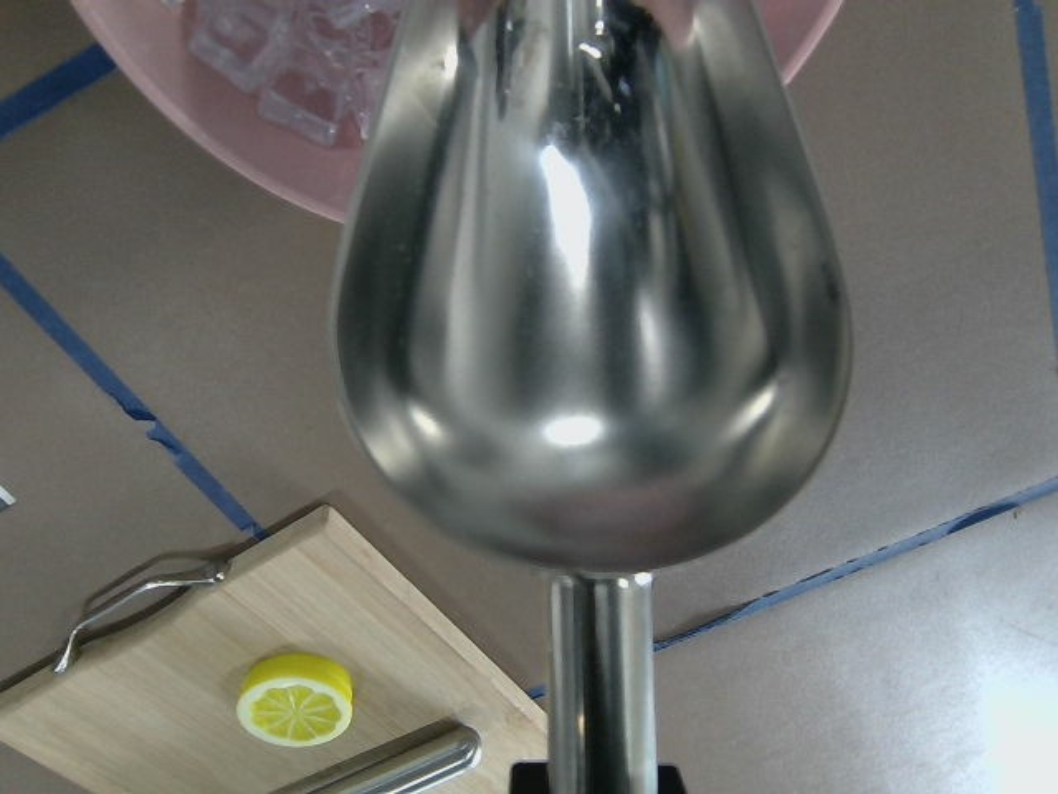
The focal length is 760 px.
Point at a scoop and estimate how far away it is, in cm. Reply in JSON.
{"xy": [592, 318], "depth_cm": 9.0}
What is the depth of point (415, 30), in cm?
9.9
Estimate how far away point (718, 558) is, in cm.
42.6
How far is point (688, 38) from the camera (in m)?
0.10
